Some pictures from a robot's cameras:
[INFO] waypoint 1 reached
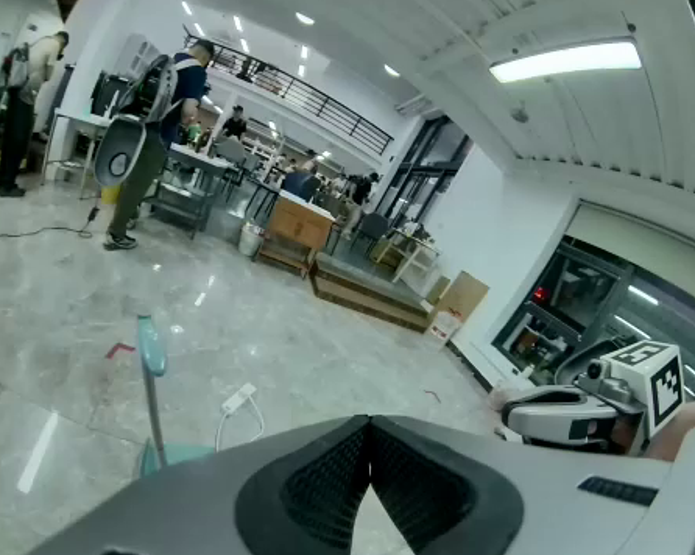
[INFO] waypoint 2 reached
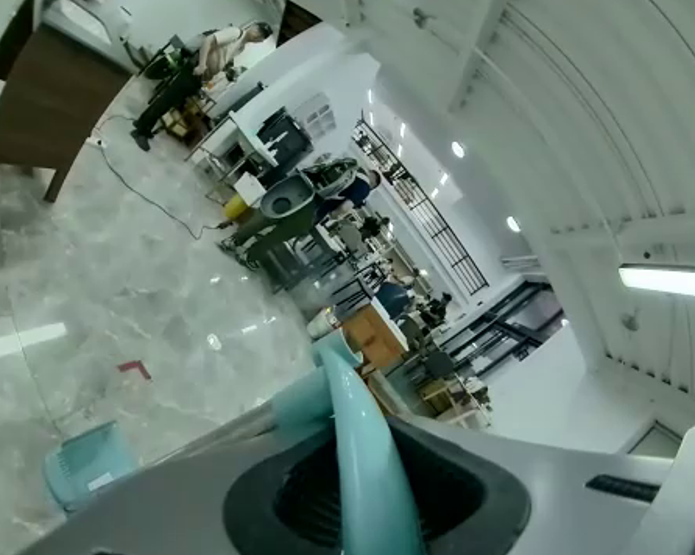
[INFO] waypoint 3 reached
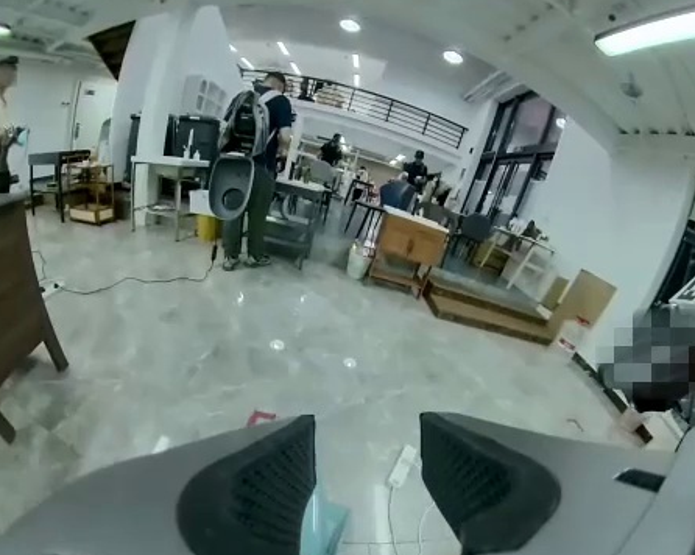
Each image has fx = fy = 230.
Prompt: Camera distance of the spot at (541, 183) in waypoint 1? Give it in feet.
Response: 8.1 feet

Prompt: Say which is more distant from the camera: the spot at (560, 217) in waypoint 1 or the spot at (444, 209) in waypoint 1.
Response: The spot at (444, 209) in waypoint 1

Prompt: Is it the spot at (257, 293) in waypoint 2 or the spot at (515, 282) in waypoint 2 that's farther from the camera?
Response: The spot at (515, 282) in waypoint 2

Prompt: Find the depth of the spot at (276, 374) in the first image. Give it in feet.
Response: 3.9 feet

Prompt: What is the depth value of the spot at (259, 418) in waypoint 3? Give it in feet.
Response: 2.6 feet

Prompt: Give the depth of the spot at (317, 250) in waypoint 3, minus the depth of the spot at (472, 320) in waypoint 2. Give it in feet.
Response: -10.0 feet

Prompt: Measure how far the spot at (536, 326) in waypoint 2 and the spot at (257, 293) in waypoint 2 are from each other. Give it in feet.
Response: 18.7 feet

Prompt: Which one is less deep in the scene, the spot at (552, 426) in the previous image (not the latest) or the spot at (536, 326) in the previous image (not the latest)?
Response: The spot at (552, 426) in the previous image (not the latest)

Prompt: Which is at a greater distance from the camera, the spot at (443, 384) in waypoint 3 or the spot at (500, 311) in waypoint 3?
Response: The spot at (500, 311) in waypoint 3

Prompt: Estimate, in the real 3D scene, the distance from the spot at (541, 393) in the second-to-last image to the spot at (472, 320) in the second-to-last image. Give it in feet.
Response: 10.4 feet

